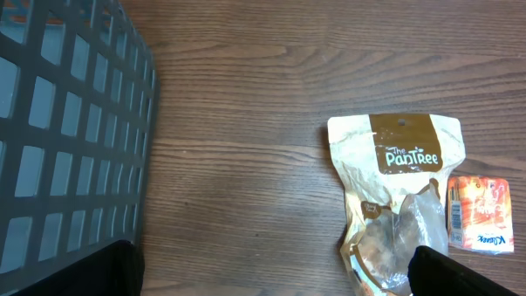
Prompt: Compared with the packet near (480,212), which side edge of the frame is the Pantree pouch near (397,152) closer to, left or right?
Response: Left.

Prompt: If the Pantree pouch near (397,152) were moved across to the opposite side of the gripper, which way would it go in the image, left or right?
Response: Left.

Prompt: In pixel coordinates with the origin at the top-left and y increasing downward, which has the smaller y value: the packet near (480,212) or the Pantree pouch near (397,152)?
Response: The Pantree pouch.

